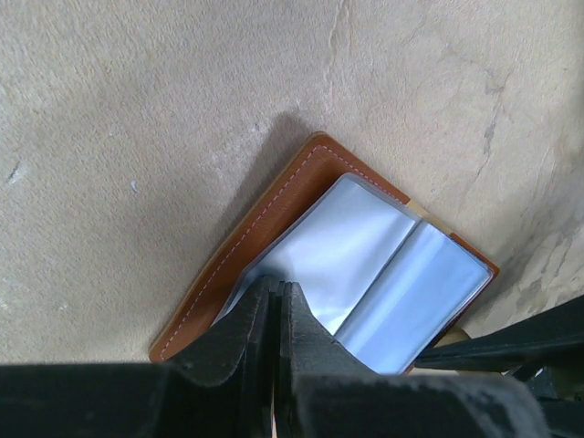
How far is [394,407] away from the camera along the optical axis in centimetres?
3.1

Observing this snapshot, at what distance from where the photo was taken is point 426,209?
17.9cm

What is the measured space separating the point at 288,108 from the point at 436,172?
3.15 inches

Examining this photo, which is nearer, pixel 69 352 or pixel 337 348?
pixel 337 348

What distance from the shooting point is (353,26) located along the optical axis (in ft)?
0.409

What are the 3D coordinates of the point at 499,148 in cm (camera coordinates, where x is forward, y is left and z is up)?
(18.4, -9.9, 3.4)

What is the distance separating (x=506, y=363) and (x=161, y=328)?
176mm

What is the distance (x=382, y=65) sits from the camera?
136mm

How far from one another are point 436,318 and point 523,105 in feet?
0.368

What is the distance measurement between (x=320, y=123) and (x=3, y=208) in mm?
97

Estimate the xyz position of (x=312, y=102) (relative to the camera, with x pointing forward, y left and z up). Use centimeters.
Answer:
(13.0, -0.7, 3.9)

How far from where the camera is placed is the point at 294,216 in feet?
0.468

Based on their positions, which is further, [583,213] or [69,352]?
[583,213]

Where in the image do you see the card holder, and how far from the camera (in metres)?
[344, 246], 0.158 metres

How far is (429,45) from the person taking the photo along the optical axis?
0.461 ft

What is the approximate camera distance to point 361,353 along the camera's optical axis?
0.192m

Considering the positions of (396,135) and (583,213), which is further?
(583,213)

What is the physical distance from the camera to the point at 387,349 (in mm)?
199
